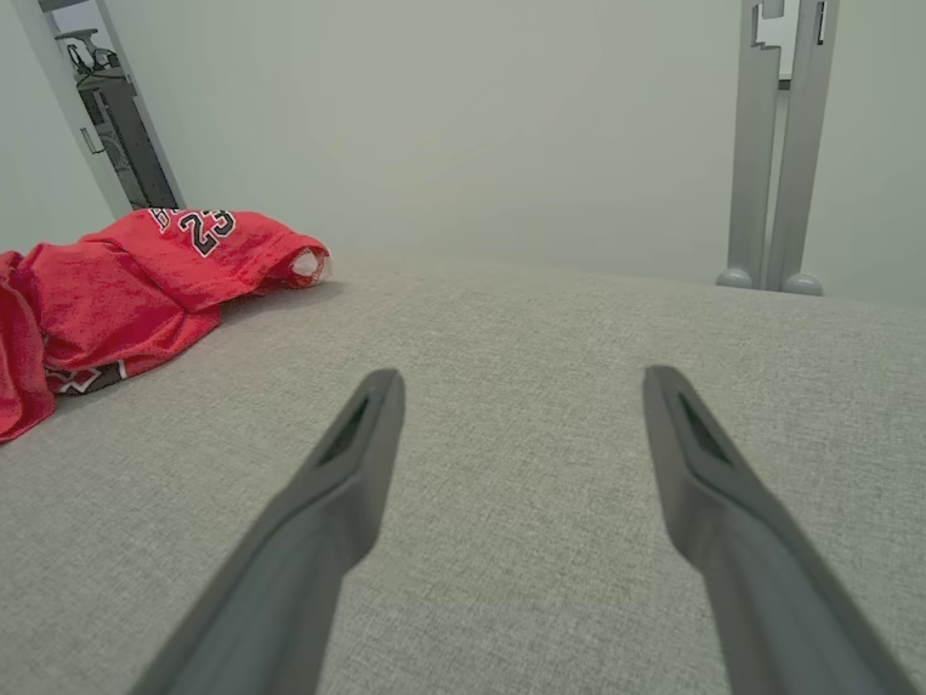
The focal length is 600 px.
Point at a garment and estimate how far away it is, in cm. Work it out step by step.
Pixel: (74, 317)
Opposite edges: (32, 248), (105, 386)
Size in pixels = sqrt((105 - 32)^2 + (386 - 248)^2) = 156 px
Actual size ≈ 9.1 cm
Distance from the camera = focal length * actual size / size in pixels = 600 * 9.1 / 156 = 35.0 cm
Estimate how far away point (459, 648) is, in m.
0.189
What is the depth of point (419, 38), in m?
0.703
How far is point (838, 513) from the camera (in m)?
0.210
